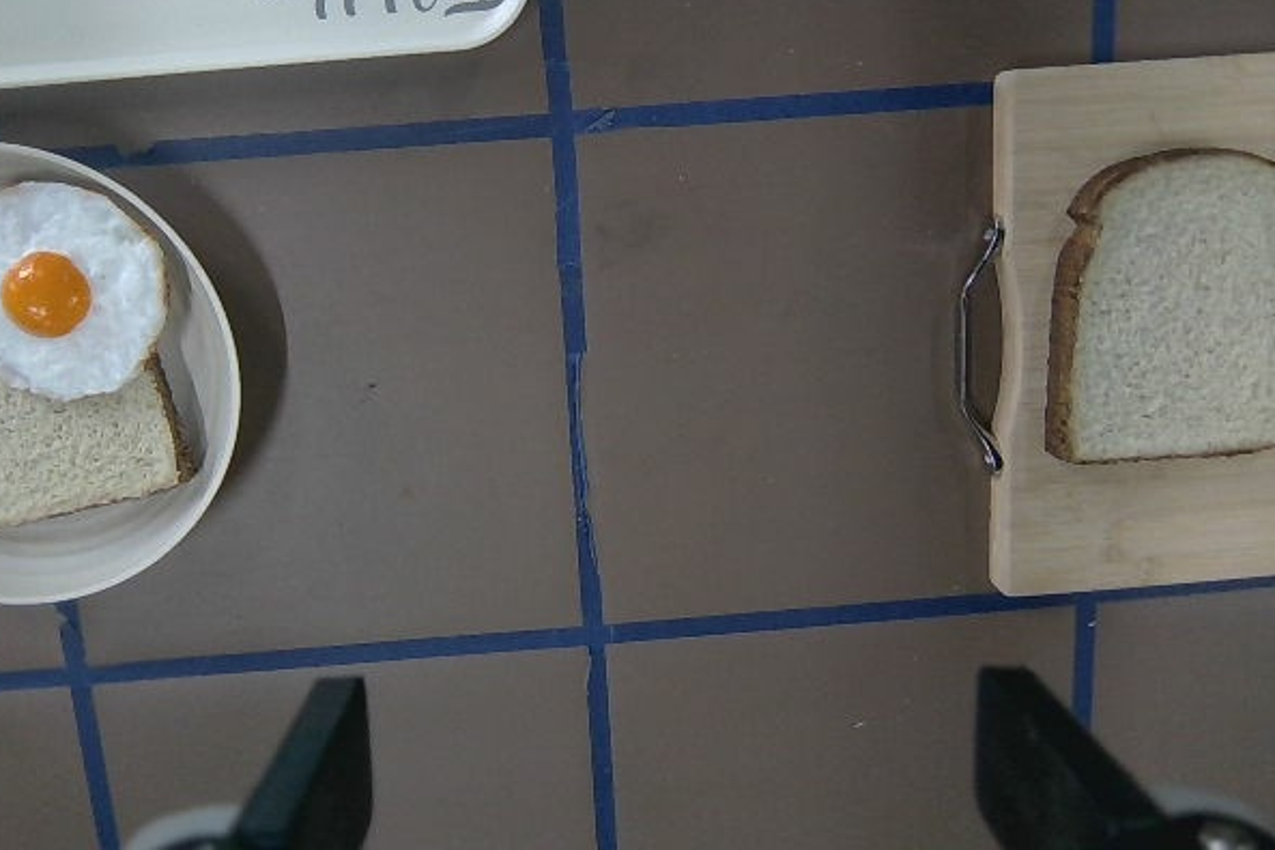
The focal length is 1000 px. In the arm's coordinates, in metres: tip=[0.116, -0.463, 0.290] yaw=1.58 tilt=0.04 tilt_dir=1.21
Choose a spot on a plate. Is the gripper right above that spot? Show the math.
Plate: pixel (63, 558)
Spot straight below the gripper: (598, 382)
Error right in the image ≈ -0.240 m
Error up in the image ≈ -0.070 m
Image right, in the arm's axes = (cos(yaw), sin(yaw)) = (cos(1.58), sin(1.58)) = (-0.009, 1.000)
Image up, in the arm's axes = (-sin(yaw), cos(yaw)) = (-1.000, -0.009)
Move = error right × image right + error up × image up = -0.240 × (-0.009, 1.000) + (-0.070) × (-1.000, -0.009) = (0.072, -0.239) m
Target = tip + move = (0.116, -0.463) + (0.072, -0.239) = (0.188, -0.702) m
Length of the move = √(0.072² + (-0.239)²) = 0.250 m
Lined up (within 0.02 m)? 0.250 ≥ 0.02, so no
